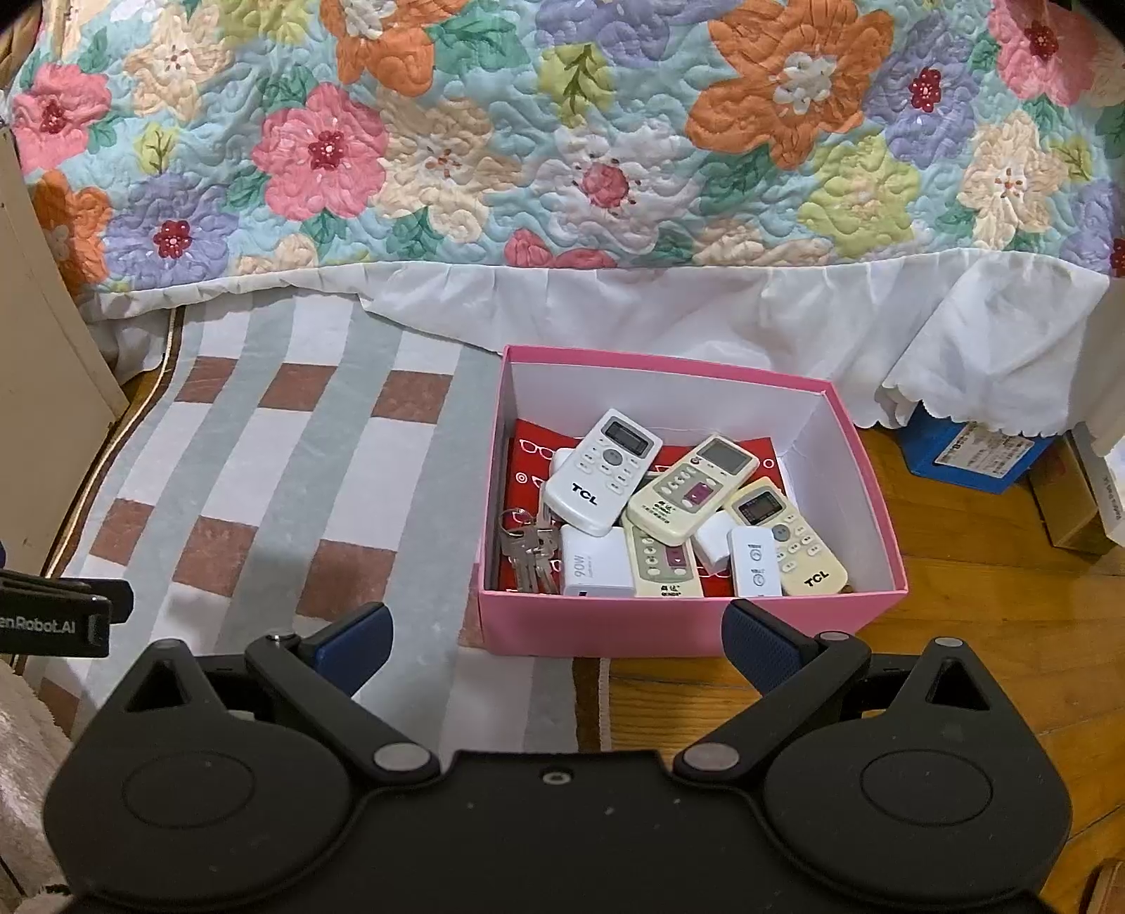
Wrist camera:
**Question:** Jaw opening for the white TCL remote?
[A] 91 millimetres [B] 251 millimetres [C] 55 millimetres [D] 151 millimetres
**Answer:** C

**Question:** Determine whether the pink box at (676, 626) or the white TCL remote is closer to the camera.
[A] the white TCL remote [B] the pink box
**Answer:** B

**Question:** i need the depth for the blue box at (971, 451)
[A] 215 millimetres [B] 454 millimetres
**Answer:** B

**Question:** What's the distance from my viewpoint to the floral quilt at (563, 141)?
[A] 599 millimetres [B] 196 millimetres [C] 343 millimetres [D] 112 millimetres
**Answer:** C

